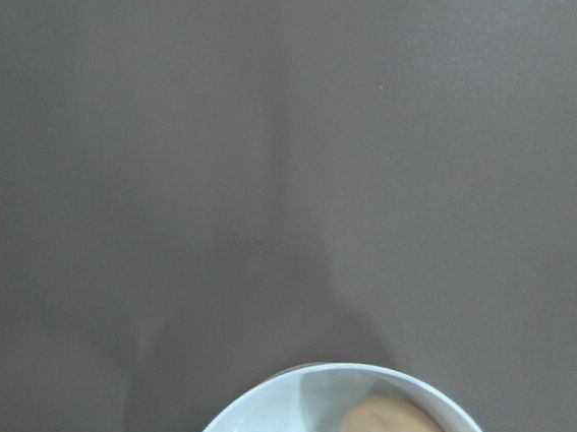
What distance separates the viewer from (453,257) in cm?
21.1

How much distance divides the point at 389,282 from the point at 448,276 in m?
0.03

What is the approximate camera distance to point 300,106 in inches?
8.27

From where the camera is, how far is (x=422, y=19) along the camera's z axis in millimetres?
215

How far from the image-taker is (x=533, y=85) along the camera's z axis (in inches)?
8.53

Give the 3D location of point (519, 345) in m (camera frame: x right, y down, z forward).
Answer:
(0.103, 0.058, 0.211)

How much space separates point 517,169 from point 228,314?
144 millimetres

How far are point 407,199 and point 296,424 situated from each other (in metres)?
0.11

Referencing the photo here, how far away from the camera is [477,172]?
0.21 meters

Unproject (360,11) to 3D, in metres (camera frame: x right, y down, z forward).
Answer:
(0.032, -0.092, 0.214)

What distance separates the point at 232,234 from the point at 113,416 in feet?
0.30

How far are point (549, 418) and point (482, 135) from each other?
5.11 inches

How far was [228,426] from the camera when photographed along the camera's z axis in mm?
193

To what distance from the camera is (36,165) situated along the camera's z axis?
203mm

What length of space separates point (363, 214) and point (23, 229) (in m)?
0.15

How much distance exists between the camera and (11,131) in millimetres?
203

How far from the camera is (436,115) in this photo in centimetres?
21.3

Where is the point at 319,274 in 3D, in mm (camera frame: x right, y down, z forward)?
(13, 26, 207)
